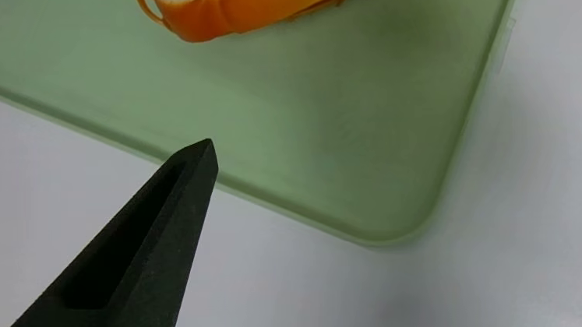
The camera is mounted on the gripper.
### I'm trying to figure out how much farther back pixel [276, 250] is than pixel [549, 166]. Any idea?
By about 4.9cm.

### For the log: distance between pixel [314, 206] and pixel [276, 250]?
Straight line: 3.3cm.

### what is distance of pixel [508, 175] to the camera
Approximately 24.5cm.

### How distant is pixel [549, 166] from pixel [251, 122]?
roughly 16.6cm

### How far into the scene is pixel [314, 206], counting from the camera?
Close to 28.1cm.

